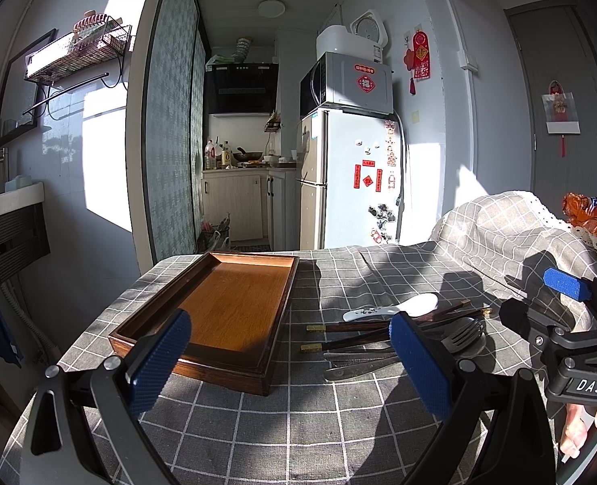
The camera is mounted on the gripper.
<question>How far does pixel (x=409, y=295) lie from the point of view of this shot?
A: 555 millimeters
B: 220 millimeters
C: 349 millimeters
D: 883 millimeters</question>
<answer>C</answer>
<question>For my depth test, please say which of pixel (x=357, y=50) and pixel (x=480, y=337) is the farther object.
A: pixel (x=480, y=337)
B: pixel (x=357, y=50)</question>
<answer>B</answer>
<question>I'd like the distance from the camera to pixel (x=304, y=55).
A: 1936 millimeters
B: 7449 millimeters
C: 14611 millimeters
D: 3798 millimeters</question>
<answer>A</answer>
